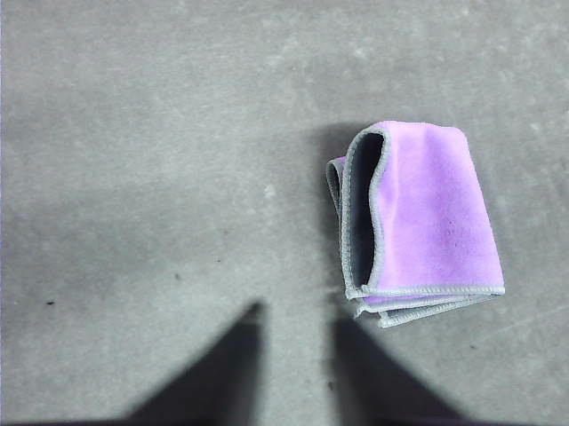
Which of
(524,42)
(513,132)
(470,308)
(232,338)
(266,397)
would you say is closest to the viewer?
(232,338)

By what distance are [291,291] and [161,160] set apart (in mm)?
128

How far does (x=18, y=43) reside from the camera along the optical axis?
0.274m

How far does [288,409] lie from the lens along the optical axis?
261 millimetres

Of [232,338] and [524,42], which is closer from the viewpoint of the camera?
[232,338]

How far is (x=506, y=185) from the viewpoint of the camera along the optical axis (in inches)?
13.61

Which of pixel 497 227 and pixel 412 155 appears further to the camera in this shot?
pixel 497 227

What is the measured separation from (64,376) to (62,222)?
9.2cm

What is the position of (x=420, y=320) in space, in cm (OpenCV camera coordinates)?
(9.1, 8.0, 29.8)

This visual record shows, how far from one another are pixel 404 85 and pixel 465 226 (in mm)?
134

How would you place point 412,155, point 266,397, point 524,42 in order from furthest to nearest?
point 524,42, point 412,155, point 266,397

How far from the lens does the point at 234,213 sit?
283 millimetres

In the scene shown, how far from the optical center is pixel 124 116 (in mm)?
280

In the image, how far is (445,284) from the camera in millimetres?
282

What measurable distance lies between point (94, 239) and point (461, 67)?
330mm

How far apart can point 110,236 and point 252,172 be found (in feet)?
0.340

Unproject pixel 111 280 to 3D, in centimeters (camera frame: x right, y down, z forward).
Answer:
(-11.5, 4.3, 25.4)

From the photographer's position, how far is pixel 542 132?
37.0 centimetres

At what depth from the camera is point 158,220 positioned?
0.270 meters

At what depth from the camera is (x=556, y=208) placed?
0.353 meters

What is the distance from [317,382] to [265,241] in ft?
0.330

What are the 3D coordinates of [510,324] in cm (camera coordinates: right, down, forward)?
(16.7, 8.7, 31.6)

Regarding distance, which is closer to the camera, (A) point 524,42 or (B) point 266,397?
(B) point 266,397
